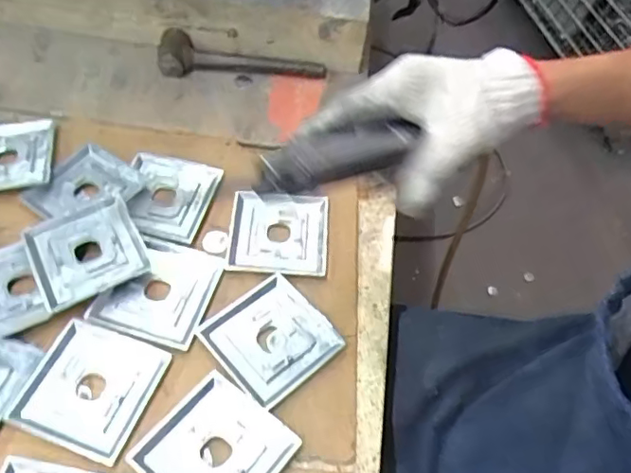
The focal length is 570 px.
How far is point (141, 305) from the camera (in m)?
0.485
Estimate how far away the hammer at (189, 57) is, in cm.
67.2
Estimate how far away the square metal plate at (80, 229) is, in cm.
50.2
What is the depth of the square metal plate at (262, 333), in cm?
47.5
